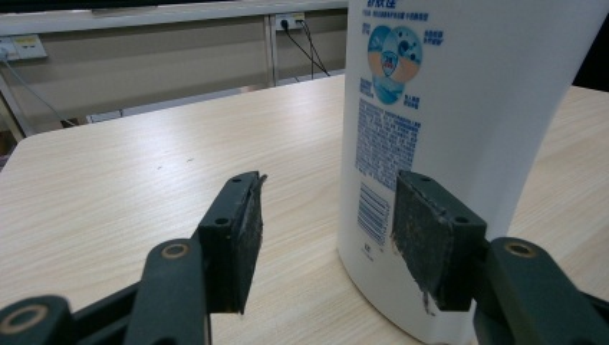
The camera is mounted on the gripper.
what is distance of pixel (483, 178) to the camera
10 cm
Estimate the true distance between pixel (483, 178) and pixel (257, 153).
28 cm
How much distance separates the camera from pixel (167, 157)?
35 cm
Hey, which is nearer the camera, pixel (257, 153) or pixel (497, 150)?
pixel (497, 150)
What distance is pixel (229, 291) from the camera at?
7 cm
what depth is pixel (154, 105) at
153 cm
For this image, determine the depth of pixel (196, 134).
41 cm
